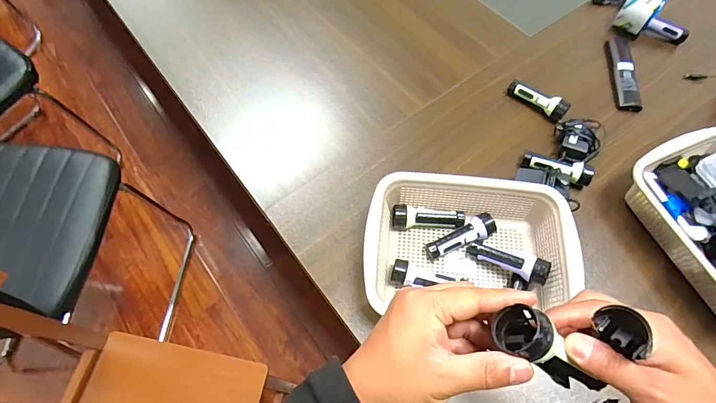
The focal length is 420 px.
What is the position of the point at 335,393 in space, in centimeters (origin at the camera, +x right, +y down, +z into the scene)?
(-1.4, 12.1, 26.6)

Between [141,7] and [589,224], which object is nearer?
[589,224]

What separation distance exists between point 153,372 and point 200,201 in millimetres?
661

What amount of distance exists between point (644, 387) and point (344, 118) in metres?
0.559

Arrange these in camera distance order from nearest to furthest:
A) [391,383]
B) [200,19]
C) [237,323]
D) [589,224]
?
1. [391,383]
2. [589,224]
3. [200,19]
4. [237,323]

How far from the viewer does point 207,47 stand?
78.3 cm

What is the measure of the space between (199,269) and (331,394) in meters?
1.128

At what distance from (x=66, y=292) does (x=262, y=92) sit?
0.577 metres

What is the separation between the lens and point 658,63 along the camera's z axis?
2.538ft

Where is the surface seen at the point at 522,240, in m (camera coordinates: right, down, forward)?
(0.240, 0.057, 0.612)

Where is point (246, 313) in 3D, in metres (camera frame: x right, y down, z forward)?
(-0.326, 0.327, 1.224)

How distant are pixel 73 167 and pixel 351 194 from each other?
2.407ft

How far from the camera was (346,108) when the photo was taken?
72.4 centimetres

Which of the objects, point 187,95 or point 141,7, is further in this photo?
point 141,7

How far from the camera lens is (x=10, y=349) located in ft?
3.756

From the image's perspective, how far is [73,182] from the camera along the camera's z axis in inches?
37.74

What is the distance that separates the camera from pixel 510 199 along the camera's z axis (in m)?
0.589

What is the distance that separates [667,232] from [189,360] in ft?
2.849

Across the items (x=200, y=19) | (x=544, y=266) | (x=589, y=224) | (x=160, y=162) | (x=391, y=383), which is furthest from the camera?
(x=160, y=162)

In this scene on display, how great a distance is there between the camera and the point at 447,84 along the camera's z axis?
0.741m

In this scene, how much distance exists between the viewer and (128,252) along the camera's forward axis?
1.306m

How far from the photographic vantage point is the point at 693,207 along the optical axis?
571 mm

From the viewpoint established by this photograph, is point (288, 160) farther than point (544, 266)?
Yes
